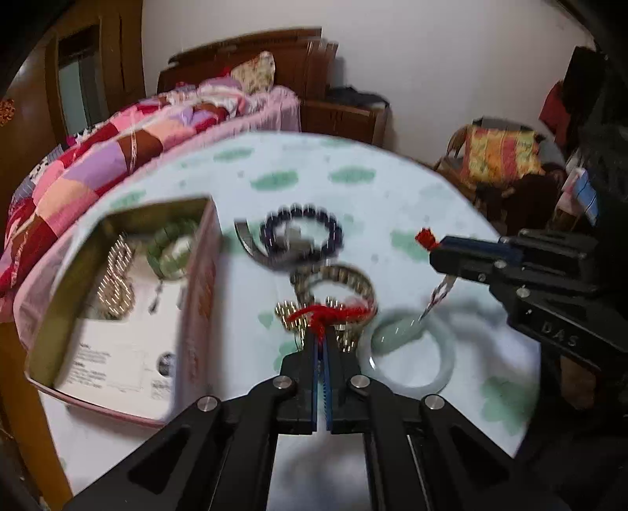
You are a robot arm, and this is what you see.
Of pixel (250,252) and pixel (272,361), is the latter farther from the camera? No.
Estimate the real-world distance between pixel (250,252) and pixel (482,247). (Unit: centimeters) 18.7
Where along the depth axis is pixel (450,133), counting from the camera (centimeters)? 138.3
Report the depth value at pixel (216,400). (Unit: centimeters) 6.6
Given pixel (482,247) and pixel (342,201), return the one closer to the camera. pixel (482,247)
